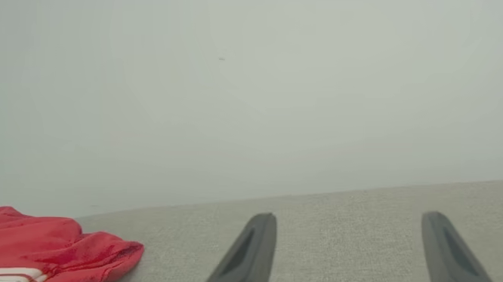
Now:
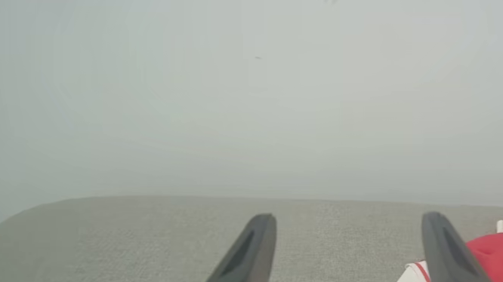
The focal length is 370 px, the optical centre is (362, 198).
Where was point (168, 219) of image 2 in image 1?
[143, 229]
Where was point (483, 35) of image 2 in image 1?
[451, 7]
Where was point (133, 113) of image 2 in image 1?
[109, 131]
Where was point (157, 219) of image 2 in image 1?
[132, 230]
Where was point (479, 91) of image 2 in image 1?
[455, 66]
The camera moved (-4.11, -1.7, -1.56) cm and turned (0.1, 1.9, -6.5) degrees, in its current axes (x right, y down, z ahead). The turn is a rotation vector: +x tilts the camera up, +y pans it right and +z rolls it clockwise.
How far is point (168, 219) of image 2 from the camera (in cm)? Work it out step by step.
In image 1: (143, 229)
Lens distortion: small
Without the rotation = (143, 229) rotated by (-0.1, -1.9, 6.5) degrees = (124, 204)
Shift in x = 124 - 168 = -44 px
Pixels from centre = 124 - 362 = -238 px
Depth = (focal length * move right - pixels from centre * move ahead) / shift = (370 * (-4.11) - (-238) * (-1.56)) / (-44) = (-1520.7 - 371.28) / (-44) = -1891.98 / (-44) = 43.0 cm
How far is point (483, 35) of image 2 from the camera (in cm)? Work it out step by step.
In image 1: (451, 7)
Lens distortion: small
Without the rotation = (451, 7) rotated by (-0.1, -1.9, 6.5) degrees = (459, 20)
Shift in x = 459 - 483 = -24 px
Pixels from centre = 459 - 362 = 97 px
Depth = (focal length * move right - pixels from centre * move ahead) / shift = (370 * (-4.11) - 97 * (-1.56)) / (-24) = (-1520.7 - (-151.32)) / (-24) = -1369.38 / (-24) = 57.1 cm
